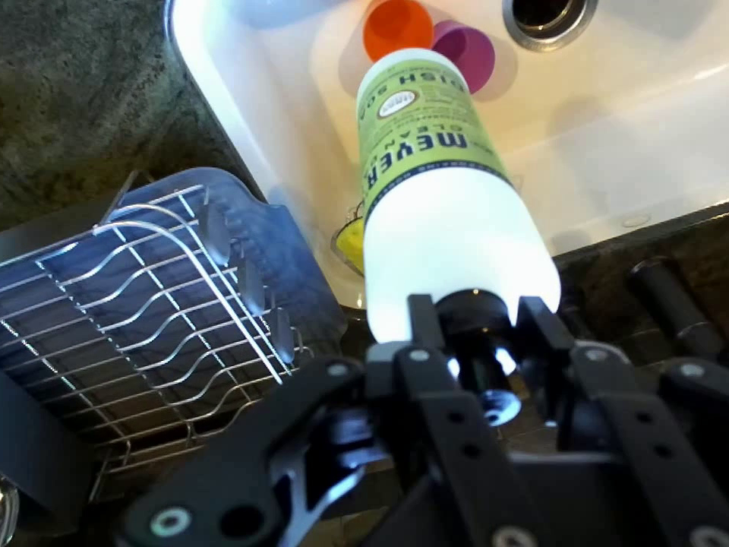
Q1. At what distance from the camera does the point at (488, 488) appear? Tell me briefly.
A1. About 0.078 metres from the camera.

Q2. At what distance from the camera does the round metal drain seen at (550, 34) appear? Tell me briefly.
A2. About 0.691 metres from the camera.

Q3. At what distance from the camera does the glossy white sink seen at (641, 114) appear? Tell me briefly.
A3. About 0.711 metres from the camera.

Q4. At what distance from the camera does the dark cap seen at (476, 311) appear? Tell me briefly.
A4. About 0.160 metres from the camera.

